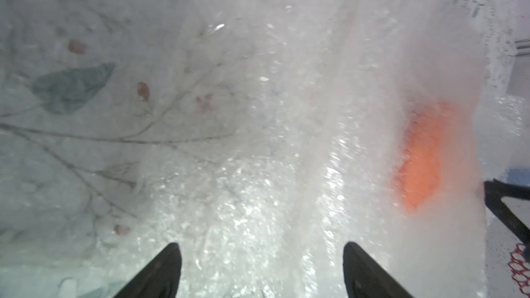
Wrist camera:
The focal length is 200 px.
Up/down to aim the fingers at the bubble wrap near (271, 148) (camera frame)	Up
depth reading for the bubble wrap near (271, 148)	5.9 inches
